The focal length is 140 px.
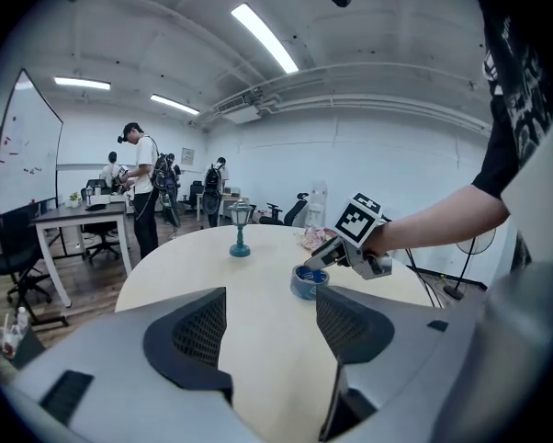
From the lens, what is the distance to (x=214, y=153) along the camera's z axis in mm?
4357

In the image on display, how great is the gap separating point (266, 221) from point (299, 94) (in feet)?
9.546

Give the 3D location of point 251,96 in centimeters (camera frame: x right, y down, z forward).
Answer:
(-55.8, -289.1, 252.6)

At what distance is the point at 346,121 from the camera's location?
235.0cm

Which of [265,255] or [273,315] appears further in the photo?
[265,255]

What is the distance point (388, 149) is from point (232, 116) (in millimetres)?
3713

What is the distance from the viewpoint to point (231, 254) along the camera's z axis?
45.7 cm

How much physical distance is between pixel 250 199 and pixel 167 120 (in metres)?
3.653

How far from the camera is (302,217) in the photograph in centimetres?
278.1

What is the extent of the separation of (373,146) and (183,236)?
3176 millimetres

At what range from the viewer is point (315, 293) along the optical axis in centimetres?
27.9

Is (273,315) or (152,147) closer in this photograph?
(273,315)

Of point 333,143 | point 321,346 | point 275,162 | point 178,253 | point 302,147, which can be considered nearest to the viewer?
point 321,346

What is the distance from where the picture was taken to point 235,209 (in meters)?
0.416

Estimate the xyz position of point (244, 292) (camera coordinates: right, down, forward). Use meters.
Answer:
(-0.071, 0.162, 0.290)

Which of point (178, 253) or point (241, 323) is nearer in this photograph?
point (241, 323)

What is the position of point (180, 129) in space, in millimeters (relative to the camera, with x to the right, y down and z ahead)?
(-3078, -3008, 3447)

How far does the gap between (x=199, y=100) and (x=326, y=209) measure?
4.447 metres

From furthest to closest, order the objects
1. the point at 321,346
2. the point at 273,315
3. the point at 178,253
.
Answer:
the point at 178,253, the point at 273,315, the point at 321,346

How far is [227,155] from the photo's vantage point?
4040 millimetres

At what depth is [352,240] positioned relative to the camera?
8.91 inches

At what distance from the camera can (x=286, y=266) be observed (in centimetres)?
42.5

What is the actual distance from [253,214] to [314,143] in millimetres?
2090
